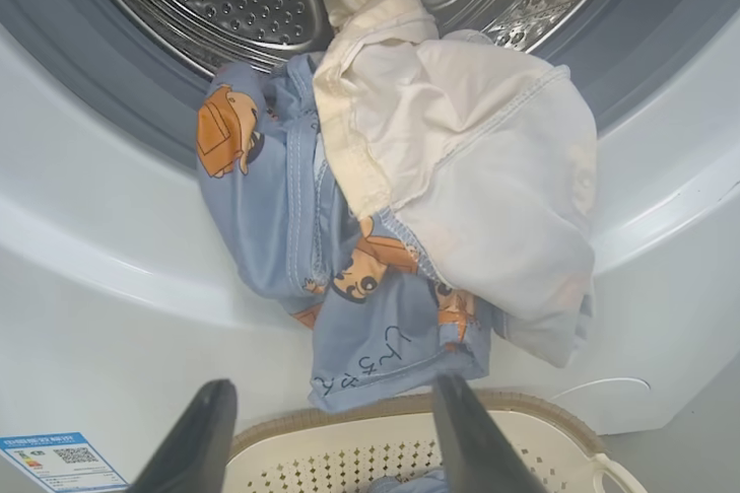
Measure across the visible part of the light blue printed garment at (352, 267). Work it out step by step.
True size ≈ 19.3 cm
Opposite edges: (238, 65), (419, 386)
Size in the image = sqrt((419 - 238)^2 + (386 - 65)^2) = 369 px
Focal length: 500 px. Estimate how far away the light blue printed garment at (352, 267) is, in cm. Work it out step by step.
Distance = focal length * true size / size in the image = 500 * 19.3 / 369 = 26.2 cm
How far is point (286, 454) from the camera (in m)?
0.384
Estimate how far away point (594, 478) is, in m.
0.338
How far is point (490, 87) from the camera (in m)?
0.225
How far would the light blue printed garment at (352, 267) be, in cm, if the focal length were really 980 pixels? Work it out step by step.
Distance = focal length * true size / size in the image = 980 * 19.3 / 369 = 51.3 cm
